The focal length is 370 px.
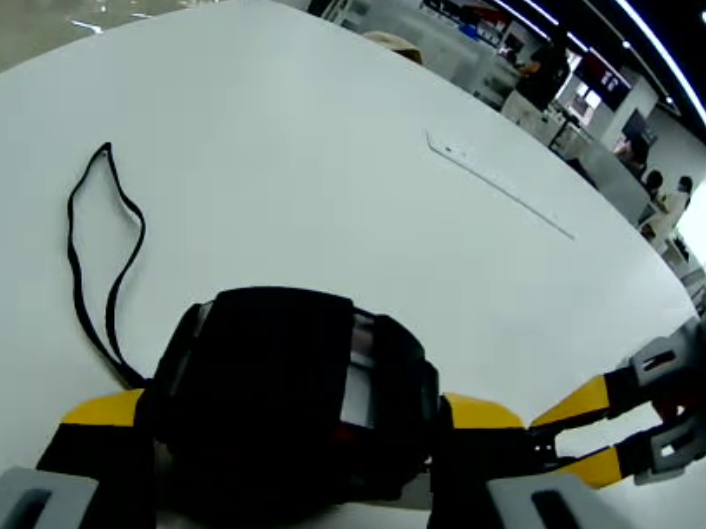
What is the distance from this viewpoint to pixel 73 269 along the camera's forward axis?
138mm

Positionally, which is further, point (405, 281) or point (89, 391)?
point (405, 281)

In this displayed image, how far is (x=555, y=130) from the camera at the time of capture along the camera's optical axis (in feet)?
9.960

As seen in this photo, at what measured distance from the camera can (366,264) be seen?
246 millimetres

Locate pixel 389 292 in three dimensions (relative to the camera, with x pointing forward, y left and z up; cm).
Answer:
(23.8, -2.4, -1.8)

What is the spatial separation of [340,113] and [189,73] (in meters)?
0.177

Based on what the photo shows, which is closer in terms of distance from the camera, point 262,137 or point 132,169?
point 132,169

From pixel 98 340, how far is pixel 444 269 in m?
0.242

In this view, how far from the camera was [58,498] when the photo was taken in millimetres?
45

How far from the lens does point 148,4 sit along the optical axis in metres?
2.410

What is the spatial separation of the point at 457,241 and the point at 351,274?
0.135m

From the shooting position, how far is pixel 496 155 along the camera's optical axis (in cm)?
60.7

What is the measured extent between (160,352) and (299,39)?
2.055 ft

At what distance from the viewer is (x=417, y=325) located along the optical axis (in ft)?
0.757

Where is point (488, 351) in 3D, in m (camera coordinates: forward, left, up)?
(0.247, -0.098, -0.063)

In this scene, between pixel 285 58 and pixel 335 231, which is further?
pixel 285 58

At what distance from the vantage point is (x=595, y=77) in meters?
2.728

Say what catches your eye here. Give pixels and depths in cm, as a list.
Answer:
- tape measure (290, 391): 7.8 cm
